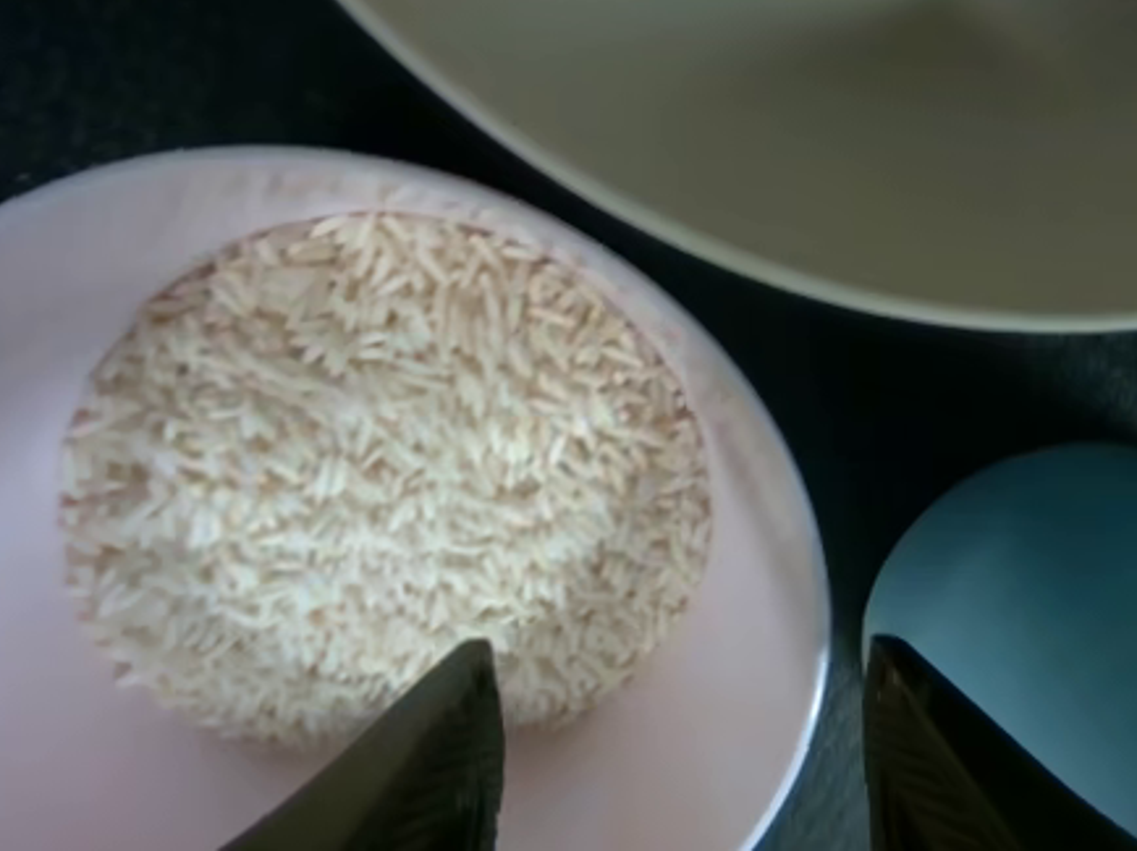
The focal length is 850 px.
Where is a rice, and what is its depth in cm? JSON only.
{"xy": [386, 475], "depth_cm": 12.2}
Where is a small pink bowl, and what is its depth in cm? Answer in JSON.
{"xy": [14, 758], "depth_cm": 11.4}
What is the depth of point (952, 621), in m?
0.131
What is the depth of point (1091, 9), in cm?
12.7
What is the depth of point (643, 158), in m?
0.092
